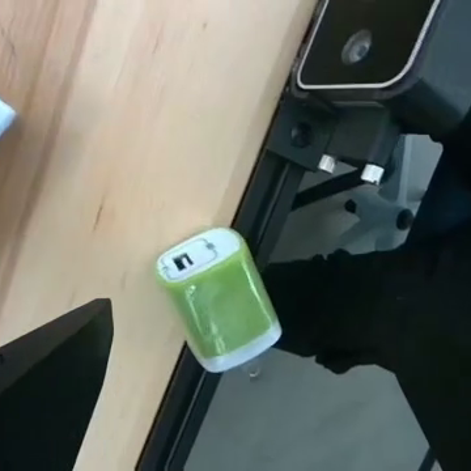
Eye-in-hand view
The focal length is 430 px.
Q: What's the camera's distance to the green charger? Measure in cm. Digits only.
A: 12.2
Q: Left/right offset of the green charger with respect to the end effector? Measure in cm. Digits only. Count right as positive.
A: -0.8
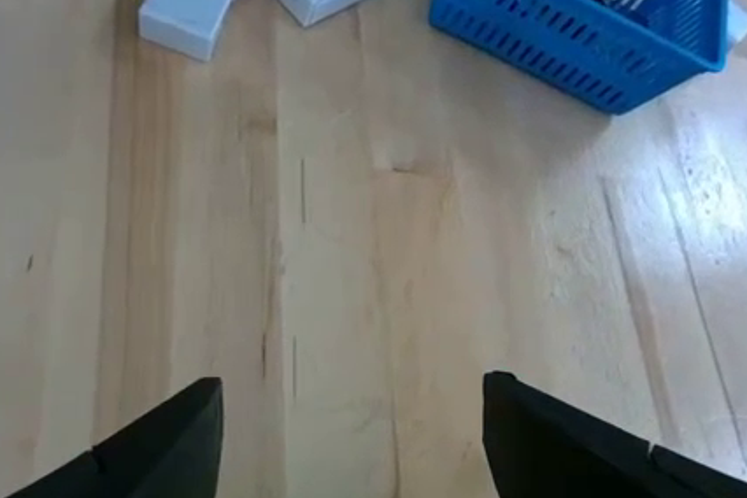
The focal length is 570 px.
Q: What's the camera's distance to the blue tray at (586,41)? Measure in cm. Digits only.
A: 29.0
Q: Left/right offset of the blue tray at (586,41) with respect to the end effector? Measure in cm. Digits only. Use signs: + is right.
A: 13.0
